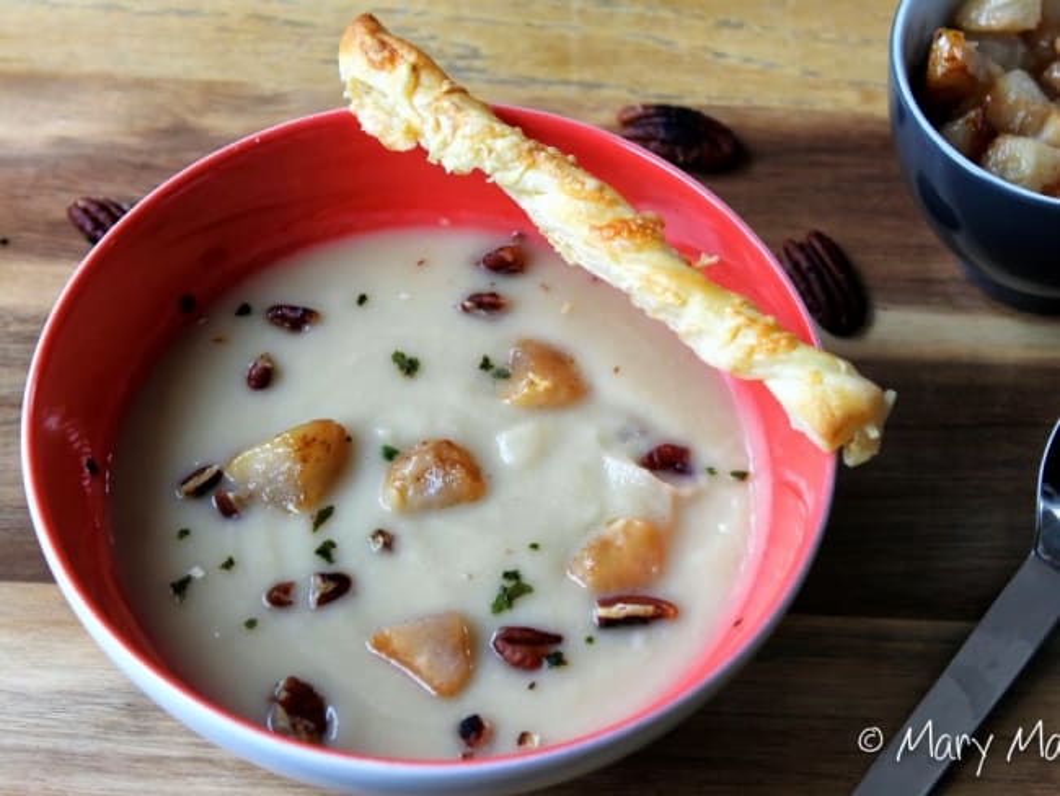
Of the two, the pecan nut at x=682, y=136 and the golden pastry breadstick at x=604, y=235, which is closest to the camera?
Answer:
the golden pastry breadstick
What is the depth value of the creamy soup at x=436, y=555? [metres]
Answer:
0.412 metres
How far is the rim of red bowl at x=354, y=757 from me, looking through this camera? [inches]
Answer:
14.4 inches
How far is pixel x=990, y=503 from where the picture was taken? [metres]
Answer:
0.452 metres
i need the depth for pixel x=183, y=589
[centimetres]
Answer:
41.1 centimetres
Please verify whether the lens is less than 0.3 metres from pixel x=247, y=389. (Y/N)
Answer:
N
